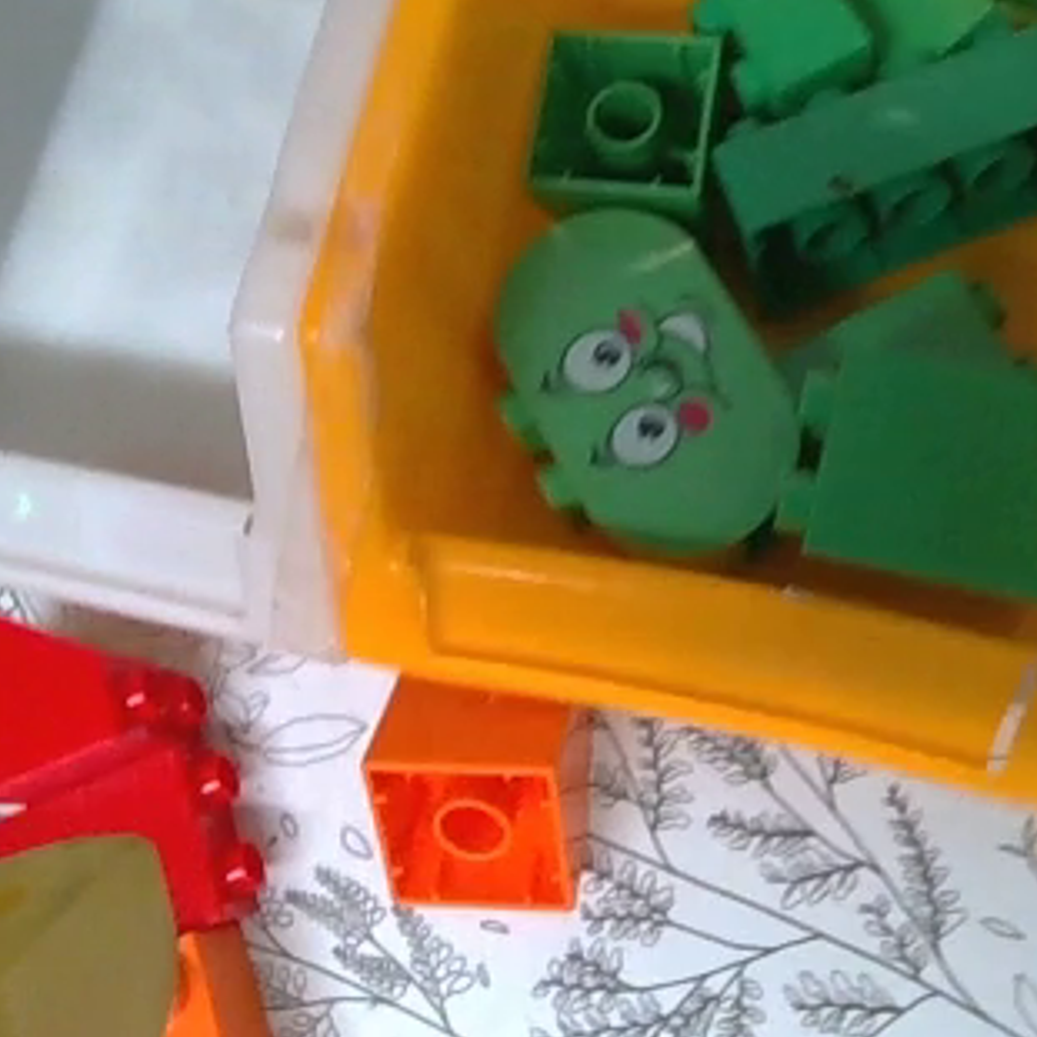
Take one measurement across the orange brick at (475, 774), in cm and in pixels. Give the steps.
True size ≈ 3.7 cm
Edge pixels: (470, 907), (479, 691)
Size in the image = √((479 - 470)² + (907 - 691)²) = 216 px
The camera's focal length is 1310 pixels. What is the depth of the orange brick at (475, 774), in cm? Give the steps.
Distance = focal length × true size / size in the image = 1310 × 3.7 / 216 = 22.4 cm
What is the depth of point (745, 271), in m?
0.235
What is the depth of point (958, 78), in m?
0.222
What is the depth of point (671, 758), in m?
0.230
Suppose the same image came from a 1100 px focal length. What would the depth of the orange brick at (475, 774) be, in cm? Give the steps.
Distance = focal length × true size / size in the image = 1100 × 3.7 / 216 = 18.8 cm
